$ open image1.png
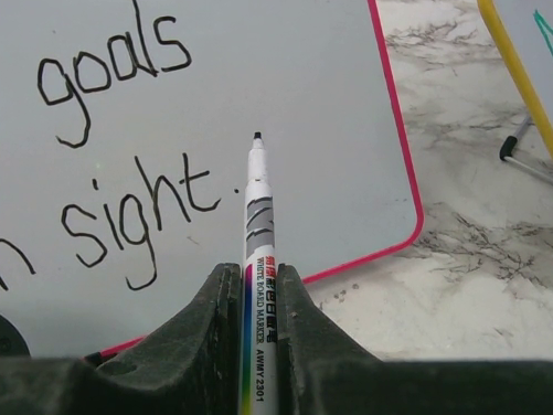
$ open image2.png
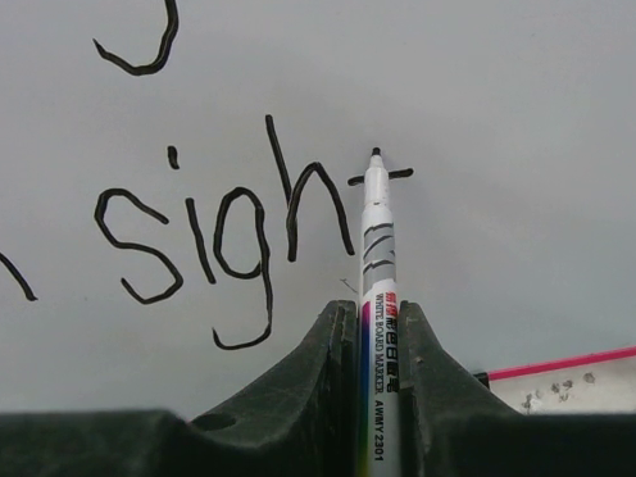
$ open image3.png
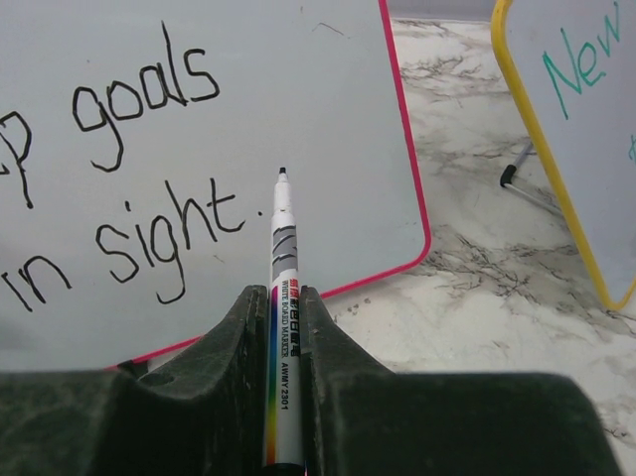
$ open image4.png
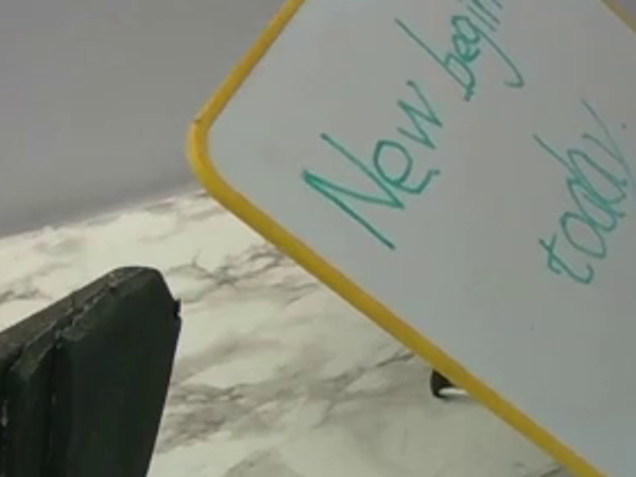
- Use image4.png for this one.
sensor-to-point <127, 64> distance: 75.9 cm
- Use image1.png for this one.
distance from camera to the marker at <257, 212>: 15.8 cm
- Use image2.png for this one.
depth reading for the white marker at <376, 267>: 14.8 cm
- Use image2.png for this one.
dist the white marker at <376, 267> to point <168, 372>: 14.4 cm
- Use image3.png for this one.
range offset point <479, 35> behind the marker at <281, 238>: 43.1 cm
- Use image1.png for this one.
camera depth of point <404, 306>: 40.2 cm
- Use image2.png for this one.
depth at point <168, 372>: 25.6 cm
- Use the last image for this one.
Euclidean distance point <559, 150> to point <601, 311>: 9.5 cm
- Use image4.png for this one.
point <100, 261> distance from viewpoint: 76.3 cm
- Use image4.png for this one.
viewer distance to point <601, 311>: 47.5 cm
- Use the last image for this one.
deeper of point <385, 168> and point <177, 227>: point <177, 227>
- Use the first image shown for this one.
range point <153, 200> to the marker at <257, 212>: 22.0 cm
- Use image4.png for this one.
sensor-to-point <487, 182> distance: 47.0 cm
